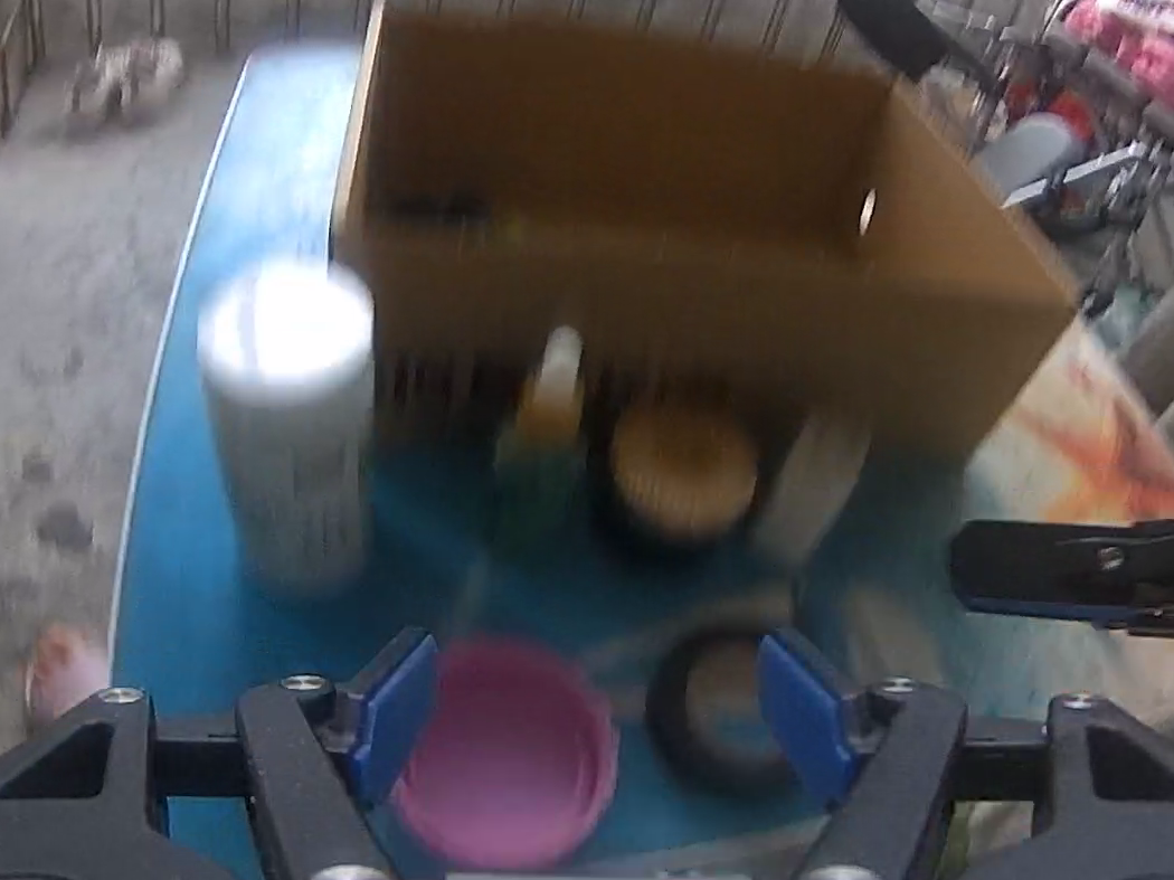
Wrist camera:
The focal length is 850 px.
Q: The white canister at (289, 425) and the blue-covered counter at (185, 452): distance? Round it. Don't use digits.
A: Twelve centimetres.
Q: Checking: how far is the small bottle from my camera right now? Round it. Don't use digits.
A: Twenty-six centimetres.
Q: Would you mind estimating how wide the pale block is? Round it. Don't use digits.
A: Three centimetres.
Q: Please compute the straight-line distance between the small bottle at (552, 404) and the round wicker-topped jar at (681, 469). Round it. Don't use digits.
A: Six centimetres.
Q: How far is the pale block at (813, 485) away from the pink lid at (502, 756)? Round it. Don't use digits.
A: Fifteen centimetres.
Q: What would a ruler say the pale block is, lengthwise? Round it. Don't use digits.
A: Seven centimetres.
